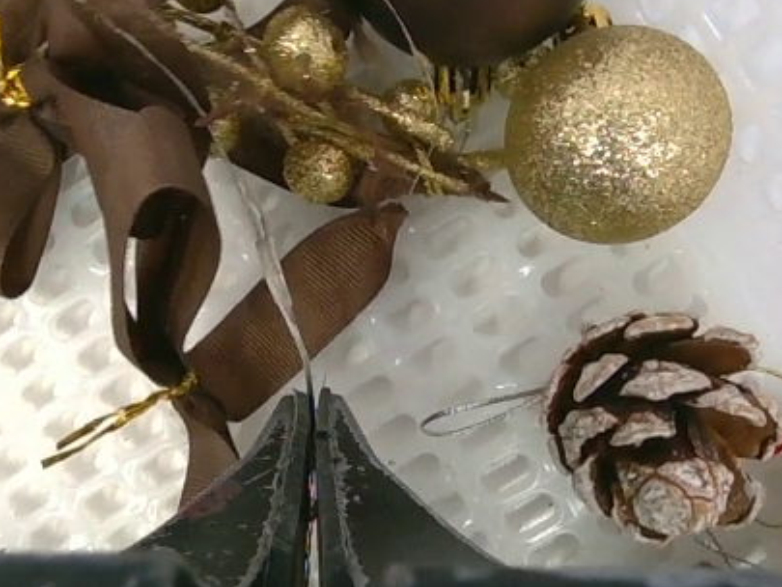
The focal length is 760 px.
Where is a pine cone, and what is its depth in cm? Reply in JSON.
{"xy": [653, 419], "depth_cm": 11.7}
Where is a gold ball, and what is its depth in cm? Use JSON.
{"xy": [618, 124], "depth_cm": 12.1}
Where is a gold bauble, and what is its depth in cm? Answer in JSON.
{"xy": [306, 53], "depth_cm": 13.2}
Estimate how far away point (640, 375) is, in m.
0.122
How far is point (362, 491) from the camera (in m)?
0.095
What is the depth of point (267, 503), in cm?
9.1
